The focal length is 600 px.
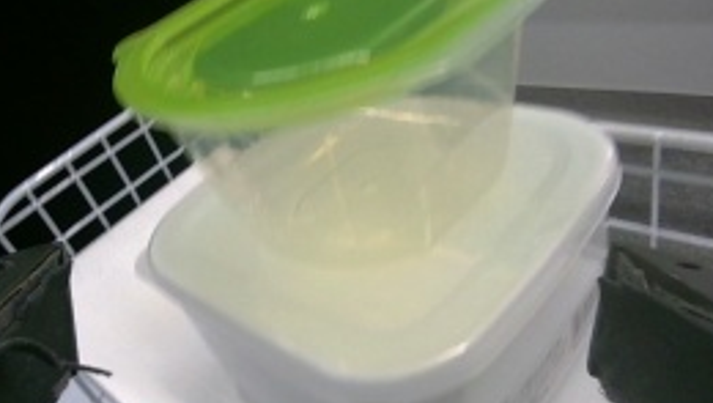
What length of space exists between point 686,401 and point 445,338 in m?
0.058

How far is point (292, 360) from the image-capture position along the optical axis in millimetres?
144

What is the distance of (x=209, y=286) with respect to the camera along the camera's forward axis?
0.549 ft

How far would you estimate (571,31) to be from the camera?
1671mm

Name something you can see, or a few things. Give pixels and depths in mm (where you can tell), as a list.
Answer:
- tub (388,319): 143 mm
- lid (346,23)

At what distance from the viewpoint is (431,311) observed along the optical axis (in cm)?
14.1

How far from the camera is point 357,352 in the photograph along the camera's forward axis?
0.136m

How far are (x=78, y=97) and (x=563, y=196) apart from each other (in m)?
1.125

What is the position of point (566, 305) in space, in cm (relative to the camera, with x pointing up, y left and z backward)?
(-2.8, -5.5, -16.5)

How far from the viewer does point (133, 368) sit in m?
0.238

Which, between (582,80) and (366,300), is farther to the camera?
(582,80)

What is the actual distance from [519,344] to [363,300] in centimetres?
3.9

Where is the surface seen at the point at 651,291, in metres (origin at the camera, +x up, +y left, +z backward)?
(-0.013, -0.040, -0.086)

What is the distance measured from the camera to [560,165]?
0.563ft

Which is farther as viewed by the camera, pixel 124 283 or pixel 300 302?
pixel 124 283

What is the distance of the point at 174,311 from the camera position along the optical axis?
0.260 metres

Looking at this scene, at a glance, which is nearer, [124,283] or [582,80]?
[124,283]

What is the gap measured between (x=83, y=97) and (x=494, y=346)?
114.6cm
